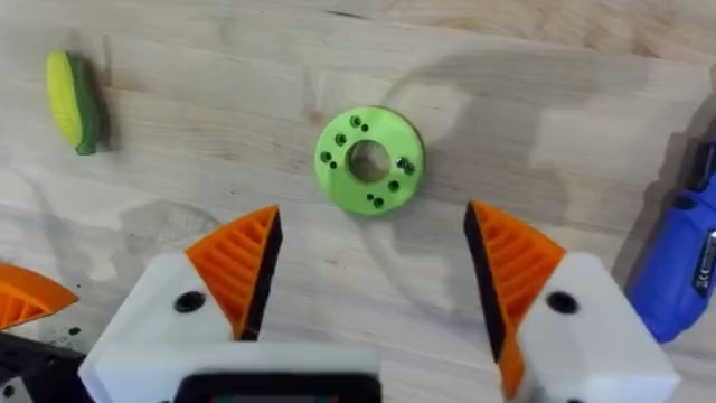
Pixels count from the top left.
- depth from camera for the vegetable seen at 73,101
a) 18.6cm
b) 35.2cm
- b
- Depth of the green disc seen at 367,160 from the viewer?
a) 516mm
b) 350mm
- b
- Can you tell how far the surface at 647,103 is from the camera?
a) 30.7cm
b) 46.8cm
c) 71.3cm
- a
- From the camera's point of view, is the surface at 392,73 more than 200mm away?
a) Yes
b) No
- a
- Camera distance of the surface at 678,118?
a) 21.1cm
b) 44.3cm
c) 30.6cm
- c
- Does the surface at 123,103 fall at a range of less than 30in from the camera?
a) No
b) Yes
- b
